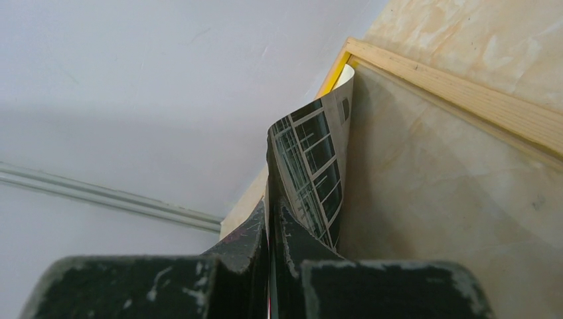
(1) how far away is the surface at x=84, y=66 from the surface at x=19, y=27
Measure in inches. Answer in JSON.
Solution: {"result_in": 3}
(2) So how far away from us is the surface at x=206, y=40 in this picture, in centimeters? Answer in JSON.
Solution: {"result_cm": 38}
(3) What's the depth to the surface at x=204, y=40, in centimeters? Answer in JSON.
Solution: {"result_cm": 38}
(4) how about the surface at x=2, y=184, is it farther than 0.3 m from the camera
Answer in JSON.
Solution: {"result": true}
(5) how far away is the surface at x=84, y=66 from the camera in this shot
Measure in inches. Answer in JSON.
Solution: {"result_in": 16}
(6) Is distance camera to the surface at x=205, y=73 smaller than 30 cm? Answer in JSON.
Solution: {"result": false}
